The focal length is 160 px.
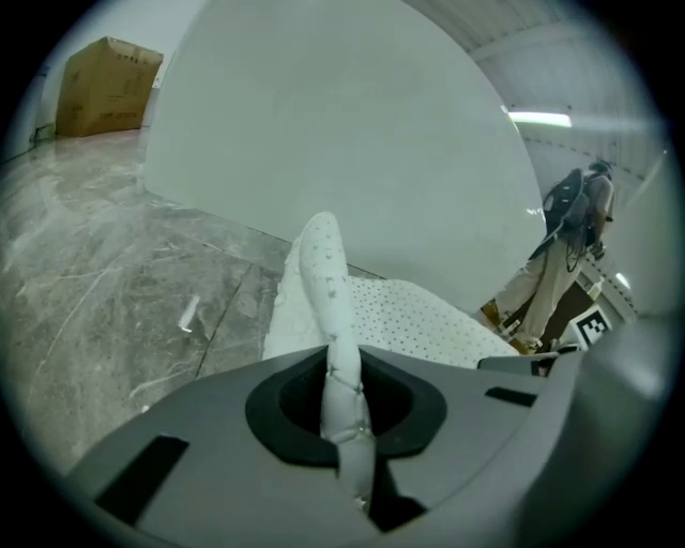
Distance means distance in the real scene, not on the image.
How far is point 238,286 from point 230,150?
23.3 cm

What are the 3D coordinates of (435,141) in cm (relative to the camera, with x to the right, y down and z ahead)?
(17.4, -24.2, 23.2)

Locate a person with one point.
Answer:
(566, 256)

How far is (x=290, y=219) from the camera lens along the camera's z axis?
30.3 centimetres

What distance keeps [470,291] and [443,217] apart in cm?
41.7

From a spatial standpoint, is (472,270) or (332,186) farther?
(472,270)

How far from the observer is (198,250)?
193 mm

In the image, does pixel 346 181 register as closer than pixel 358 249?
Yes

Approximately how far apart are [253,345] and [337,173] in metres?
0.288

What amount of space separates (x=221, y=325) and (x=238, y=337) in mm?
23

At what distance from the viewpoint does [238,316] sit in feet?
0.542

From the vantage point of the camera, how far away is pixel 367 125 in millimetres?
213

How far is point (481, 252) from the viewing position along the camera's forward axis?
1.397 ft

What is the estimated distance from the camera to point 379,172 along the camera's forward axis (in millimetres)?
266

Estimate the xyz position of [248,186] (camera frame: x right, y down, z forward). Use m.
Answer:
(-0.171, -0.151, 0.251)

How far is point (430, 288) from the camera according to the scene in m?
0.497

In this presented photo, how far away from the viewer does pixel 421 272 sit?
44.1 centimetres

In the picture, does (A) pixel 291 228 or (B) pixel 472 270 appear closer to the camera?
(A) pixel 291 228
